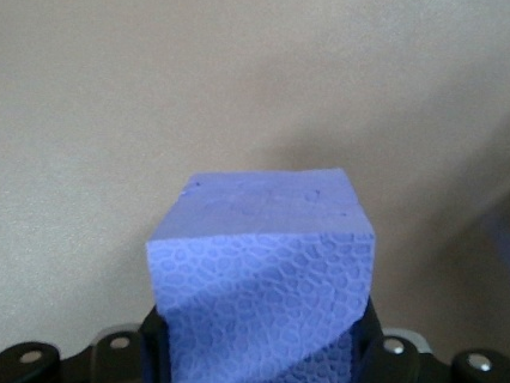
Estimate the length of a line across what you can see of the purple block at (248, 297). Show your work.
True size: about 5.6 cm
Endpoints: (155, 297), (366, 297)
Size in the image = 366 - 155 = 211 px
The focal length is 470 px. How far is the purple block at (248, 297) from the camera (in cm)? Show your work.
Distance = focal length * true size / size in the image = 470 * 5.6 / 211 = 12.5 cm
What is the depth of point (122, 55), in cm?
24.8
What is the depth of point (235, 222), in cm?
12.7
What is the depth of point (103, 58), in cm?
24.7
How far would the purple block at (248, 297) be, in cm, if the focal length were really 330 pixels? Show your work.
Distance = focal length * true size / size in the image = 330 * 5.6 / 211 = 8.8 cm
